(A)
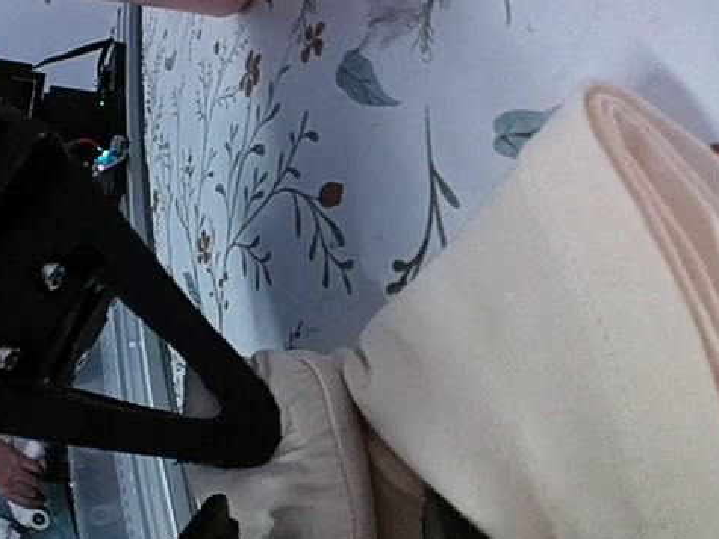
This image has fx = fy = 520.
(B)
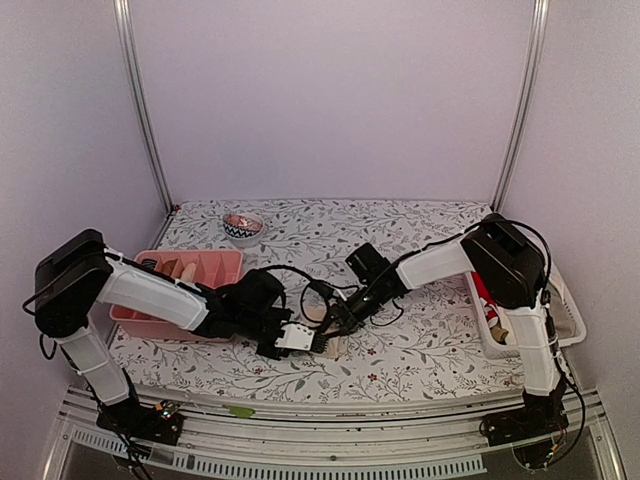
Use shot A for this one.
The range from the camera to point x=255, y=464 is 11 centimetres.
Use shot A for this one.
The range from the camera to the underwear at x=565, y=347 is 7 centimetres.
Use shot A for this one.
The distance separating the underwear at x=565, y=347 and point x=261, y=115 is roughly 14 centimetres.
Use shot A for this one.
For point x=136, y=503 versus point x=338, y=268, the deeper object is point x=136, y=503.
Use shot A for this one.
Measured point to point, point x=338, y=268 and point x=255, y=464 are 6 centimetres apart.
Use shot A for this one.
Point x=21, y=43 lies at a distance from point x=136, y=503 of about 57 centimetres.
